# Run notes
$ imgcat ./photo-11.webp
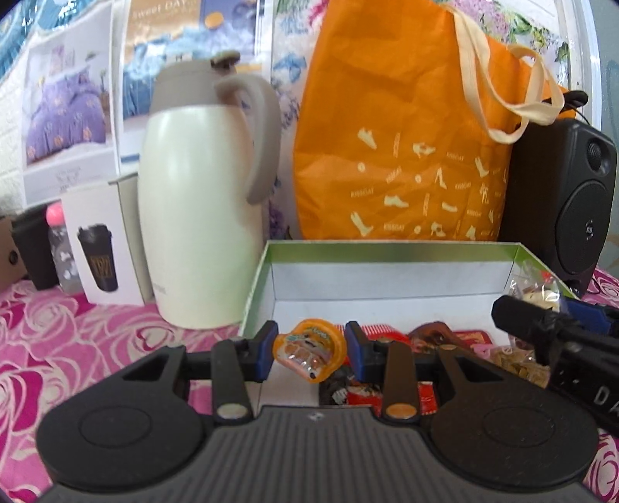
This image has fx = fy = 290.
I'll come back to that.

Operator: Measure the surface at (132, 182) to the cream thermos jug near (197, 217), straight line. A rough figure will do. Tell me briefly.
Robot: Somewhere around 109 mm.
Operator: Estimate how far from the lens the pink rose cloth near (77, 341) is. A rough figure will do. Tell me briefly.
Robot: Around 209 mm.
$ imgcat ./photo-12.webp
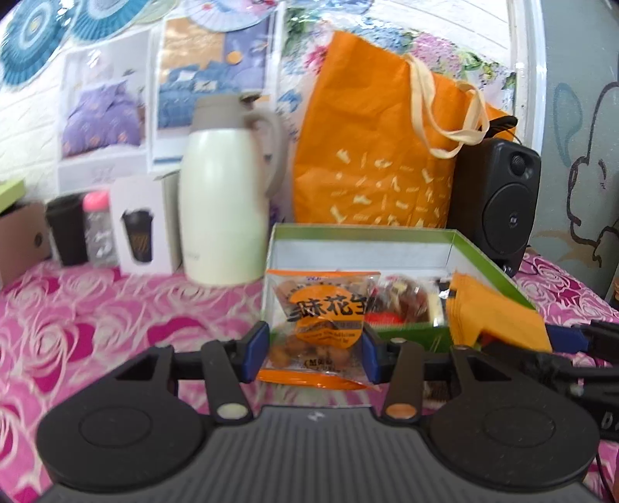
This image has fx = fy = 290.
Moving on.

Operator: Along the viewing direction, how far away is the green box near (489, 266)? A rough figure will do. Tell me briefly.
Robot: Roughly 327 mm from the viewpoint.
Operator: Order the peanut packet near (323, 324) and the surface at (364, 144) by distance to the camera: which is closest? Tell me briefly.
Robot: It looks like the peanut packet near (323, 324) is nearer.
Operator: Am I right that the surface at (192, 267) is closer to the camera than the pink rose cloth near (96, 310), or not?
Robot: no
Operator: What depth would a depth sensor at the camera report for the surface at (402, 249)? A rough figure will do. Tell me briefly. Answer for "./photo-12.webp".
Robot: Maybe 419 mm.
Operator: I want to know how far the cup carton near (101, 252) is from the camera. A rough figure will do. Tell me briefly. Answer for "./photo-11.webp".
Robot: The depth is 256 mm.
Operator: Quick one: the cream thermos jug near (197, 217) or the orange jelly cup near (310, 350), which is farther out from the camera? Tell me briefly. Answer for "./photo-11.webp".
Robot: The more distant is the cream thermos jug.
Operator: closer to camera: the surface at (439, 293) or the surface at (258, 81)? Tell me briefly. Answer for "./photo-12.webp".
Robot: Going with the surface at (439, 293).
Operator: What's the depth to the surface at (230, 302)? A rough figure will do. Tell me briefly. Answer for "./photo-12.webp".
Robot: Approximately 335 mm.
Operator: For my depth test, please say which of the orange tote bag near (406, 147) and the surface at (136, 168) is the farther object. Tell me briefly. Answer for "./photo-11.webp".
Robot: The surface at (136, 168) is farther.
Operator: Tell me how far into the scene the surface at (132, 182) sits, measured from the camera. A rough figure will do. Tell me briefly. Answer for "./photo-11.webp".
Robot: 254 mm, roughly.
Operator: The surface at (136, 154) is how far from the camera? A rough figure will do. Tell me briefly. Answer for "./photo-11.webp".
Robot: That's 301 mm.
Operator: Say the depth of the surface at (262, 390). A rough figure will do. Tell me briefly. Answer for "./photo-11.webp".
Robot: It's 200 mm away.
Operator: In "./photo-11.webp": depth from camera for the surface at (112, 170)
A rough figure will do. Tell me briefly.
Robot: Roughly 304 mm from the viewpoint.
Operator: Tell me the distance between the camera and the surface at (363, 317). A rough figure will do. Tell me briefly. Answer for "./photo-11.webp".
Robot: It's about 278 mm away.
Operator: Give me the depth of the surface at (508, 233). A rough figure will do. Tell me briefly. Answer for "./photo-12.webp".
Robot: Close to 384 mm.
